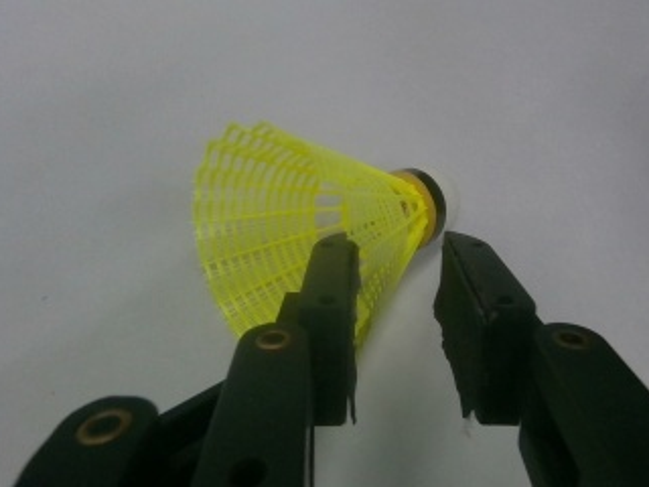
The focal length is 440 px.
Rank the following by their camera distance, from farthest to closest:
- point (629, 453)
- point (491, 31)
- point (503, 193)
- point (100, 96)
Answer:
point (491, 31), point (503, 193), point (100, 96), point (629, 453)

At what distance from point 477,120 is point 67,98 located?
162 mm

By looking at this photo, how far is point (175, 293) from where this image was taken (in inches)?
5.19

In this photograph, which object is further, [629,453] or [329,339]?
[329,339]

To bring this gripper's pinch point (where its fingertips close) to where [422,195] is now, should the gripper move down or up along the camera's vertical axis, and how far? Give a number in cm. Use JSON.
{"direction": "up", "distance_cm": 2.1}

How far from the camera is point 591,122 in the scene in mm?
218

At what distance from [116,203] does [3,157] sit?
35 mm

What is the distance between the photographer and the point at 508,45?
0.230 meters

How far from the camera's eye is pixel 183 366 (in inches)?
4.86

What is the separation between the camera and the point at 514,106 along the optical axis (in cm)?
20.9

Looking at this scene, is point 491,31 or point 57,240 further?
point 491,31

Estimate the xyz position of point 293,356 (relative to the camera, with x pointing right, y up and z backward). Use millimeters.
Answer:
(-5, -17, -66)

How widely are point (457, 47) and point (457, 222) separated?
105 mm

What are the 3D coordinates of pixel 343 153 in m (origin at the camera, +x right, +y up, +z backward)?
(0.008, 0.035, -0.170)

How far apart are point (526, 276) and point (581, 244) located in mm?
36

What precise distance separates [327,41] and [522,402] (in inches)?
6.85

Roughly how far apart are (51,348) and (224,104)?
99 millimetres

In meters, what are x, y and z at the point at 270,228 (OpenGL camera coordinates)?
(-0.014, 0.004, -0.123)

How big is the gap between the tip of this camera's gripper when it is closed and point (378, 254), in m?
0.008

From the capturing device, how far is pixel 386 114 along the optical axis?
0.185 m

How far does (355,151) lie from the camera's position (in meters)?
0.172

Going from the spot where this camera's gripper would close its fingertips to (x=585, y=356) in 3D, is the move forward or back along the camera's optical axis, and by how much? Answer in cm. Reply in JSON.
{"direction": "back", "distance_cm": 4.8}

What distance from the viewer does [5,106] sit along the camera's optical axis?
0.480 feet

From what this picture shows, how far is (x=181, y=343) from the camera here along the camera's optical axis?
0.413ft

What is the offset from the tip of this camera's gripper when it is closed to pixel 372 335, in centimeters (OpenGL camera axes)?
(-0.2, -2.2, -2.7)

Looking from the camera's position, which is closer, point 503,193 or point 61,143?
point 61,143

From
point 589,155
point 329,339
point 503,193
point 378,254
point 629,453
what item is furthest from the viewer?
point 589,155
